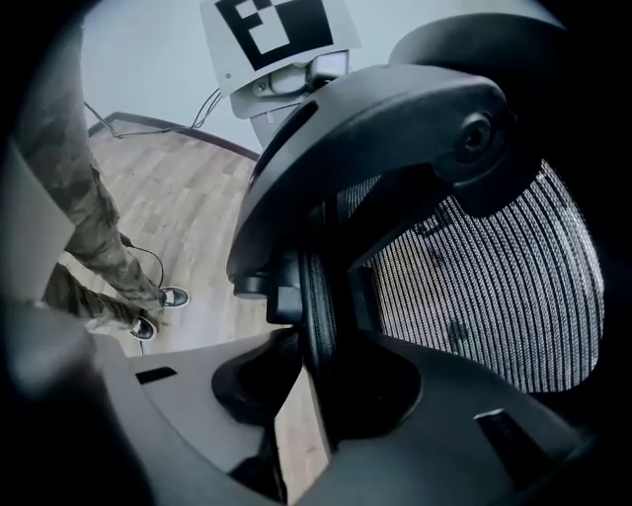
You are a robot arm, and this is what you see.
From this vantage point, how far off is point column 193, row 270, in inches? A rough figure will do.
28 in
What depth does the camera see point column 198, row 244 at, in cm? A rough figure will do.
79 cm
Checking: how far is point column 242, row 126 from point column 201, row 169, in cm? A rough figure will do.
64 cm
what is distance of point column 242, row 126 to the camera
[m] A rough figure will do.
1.15 m
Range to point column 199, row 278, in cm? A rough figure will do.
72 cm
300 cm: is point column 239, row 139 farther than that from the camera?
no
